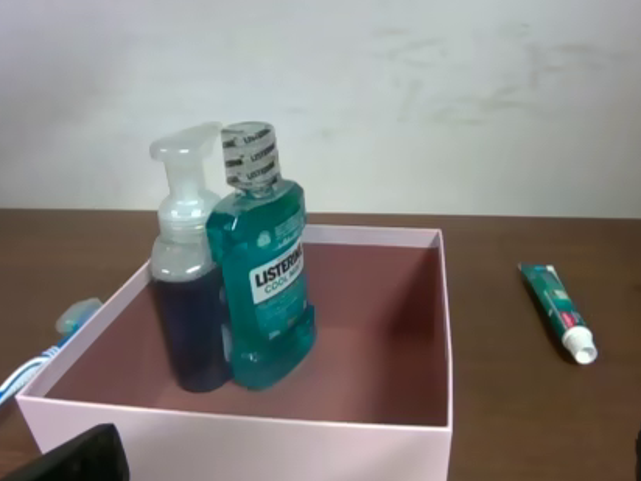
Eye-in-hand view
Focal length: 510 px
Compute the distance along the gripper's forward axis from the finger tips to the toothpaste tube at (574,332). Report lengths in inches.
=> Around 10.0 in.
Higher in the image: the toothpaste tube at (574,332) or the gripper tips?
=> The toothpaste tube at (574,332).
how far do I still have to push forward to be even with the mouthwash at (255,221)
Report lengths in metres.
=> Around 0.209 m.
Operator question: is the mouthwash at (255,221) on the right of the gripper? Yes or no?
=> No.
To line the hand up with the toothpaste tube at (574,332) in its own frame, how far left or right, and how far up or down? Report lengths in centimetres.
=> Right 15.5 cm, down 13.2 cm.
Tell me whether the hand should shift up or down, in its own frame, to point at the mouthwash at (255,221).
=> Down.
